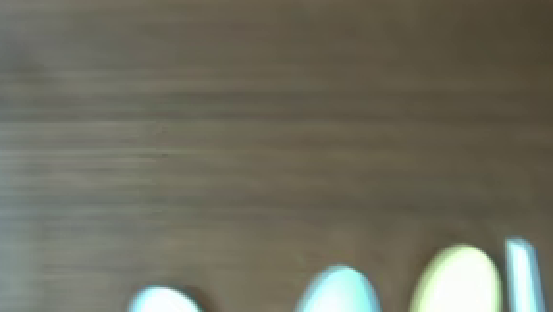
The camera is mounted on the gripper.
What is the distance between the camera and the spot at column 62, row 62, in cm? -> 29.6cm
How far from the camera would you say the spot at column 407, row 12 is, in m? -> 0.293m
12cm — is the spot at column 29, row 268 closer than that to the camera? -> No
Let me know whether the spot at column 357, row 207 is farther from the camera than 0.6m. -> No
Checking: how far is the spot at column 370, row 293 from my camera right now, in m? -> 0.270m
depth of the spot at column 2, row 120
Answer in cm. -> 29.2cm
